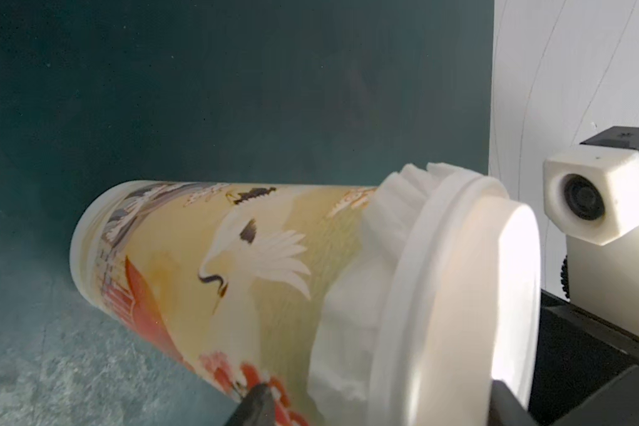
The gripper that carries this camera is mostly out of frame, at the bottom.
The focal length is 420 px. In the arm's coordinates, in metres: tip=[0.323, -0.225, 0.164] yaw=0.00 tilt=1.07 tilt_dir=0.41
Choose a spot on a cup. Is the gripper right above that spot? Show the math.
Cup: pixel (213, 264)
Spot straight below the gripper: (203, 344)
Offset right in the picture ~ 0.002 m
Offset up in the picture ~ 0.023 m
Picture right, in the arm's axes = (cos(yaw), sin(yaw)) = (cos(0.00), sin(0.00)) = (1.000, 0.000)
Picture up, in the arm's axes = (-sin(yaw), cos(yaw)) = (0.000, 1.000)
Move = offset right * picture right + offset up * picture up = 0.002 * (1.000, 0.000) + 0.023 * (0.000, 1.000) = (0.002, 0.023) m
Target = tip + move = (0.323, -0.225) + (0.002, 0.023) = (0.325, -0.202) m
Length of the move = sqrt(0.002**2 + 0.023**2) = 0.023 m
Lined up (within 0.02 m)? 0.023 >= 0.02, so no
